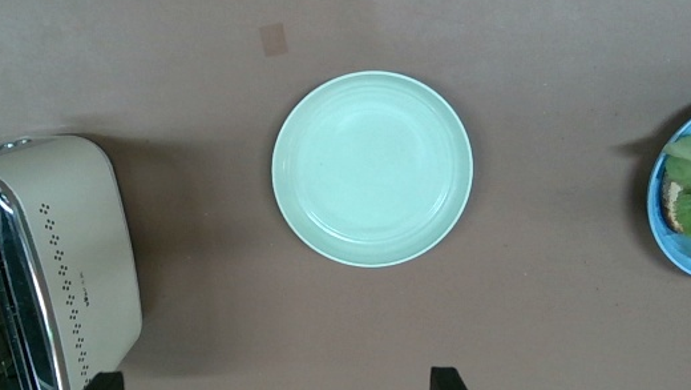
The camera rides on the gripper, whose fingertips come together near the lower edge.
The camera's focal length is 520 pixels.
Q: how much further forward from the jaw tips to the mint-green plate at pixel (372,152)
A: about 36.6 centimetres
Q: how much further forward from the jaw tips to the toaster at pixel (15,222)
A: about 21.3 centimetres
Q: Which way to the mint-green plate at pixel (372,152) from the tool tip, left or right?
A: right
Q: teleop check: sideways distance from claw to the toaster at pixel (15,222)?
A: left: 20.9 centimetres
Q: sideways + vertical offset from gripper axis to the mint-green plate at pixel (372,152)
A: right: 6.9 centimetres and up: 6.4 centimetres
